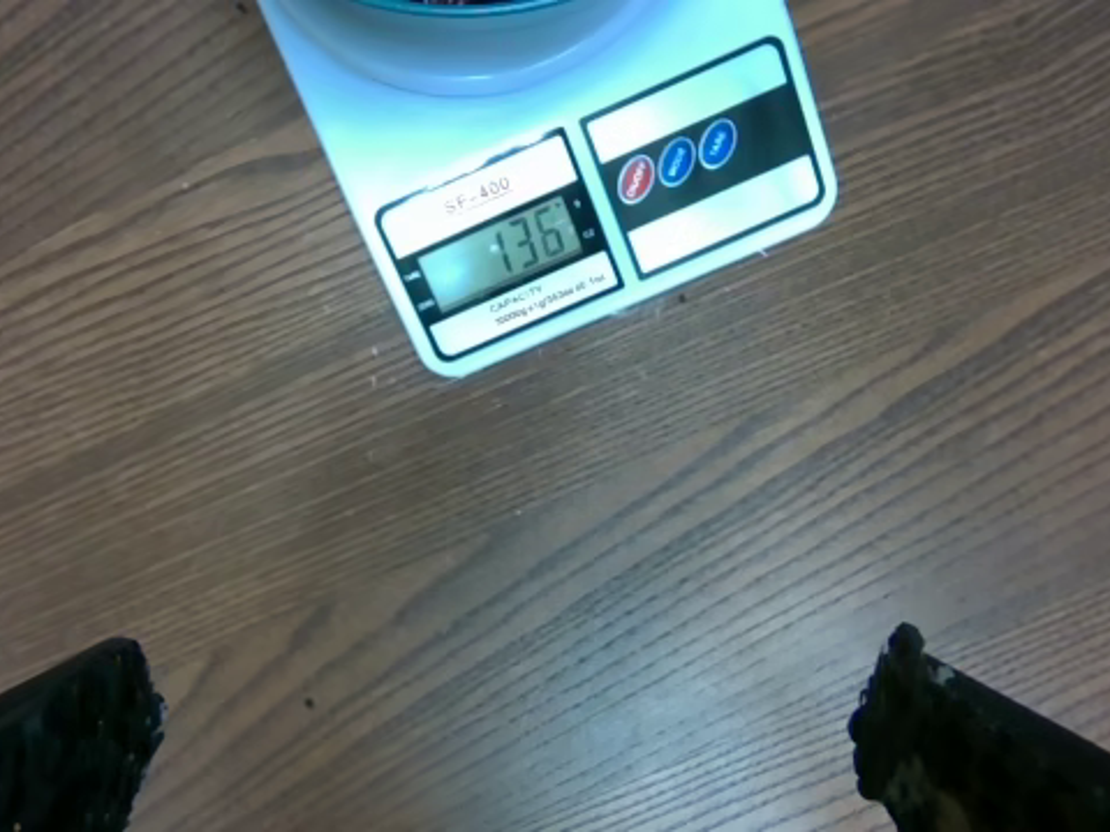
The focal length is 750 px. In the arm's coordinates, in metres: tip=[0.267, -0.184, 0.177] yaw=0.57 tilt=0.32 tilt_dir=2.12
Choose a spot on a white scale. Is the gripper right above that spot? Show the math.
White scale: at (563, 176)
Going straight down, the gripper lands at: (518, 439)
Gap right in the picture ≈ 0.014 m
Gap up in the picture ≈ 0.092 m
Picture right, in the arm's axes = (cos(yaw), sin(yaw)) = (cos(0.57), sin(0.57)) = (0.842, 0.540)
Picture up, in the arm's axes = (-sin(yaw), cos(yaw)) = (-0.540, 0.842)
Move = gap right × picture right + gap up × picture up = 0.014 × (0.842, 0.540) + 0.092 × (-0.540, 0.842) = (-0.038, 0.085) m
Target = tip + move = (0.267, -0.184) + (-0.038, 0.085) = (0.229, -0.099) m
Distance to move = √((-0.038)² + 0.085²) = 0.093 m
Lined up (within 0.02 m)? 0.093 ≥ 0.02, so no
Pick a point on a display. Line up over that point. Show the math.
Display: at (528, 241)
Going straight down, the gripper lands at: (518, 439)
Gap right in the picture ≈ 0.003 m
Gap up in the picture ≈ 0.071 m
Picture right, in the arm's axes = (cos(yaw), sin(yaw)) = (cos(0.57), sin(0.57)) = (0.842, 0.540)
Picture up, in the arm's axes = (-sin(yaw), cos(yaw)) = (-0.540, 0.842)
Move = gap right × picture right + gap up × picture up = 0.003 × (0.842, 0.540) + 0.071 × (-0.540, 0.842) = (-0.036, 0.061) m
Target = tip + move = (0.267, -0.184) + (-0.036, 0.061) = (0.231, -0.123) m
Distance to move = √((-0.036)² + 0.061²) = 0.071 m
Already lined up (within 0.02 m)? 0.071 ≥ 0.02, so no
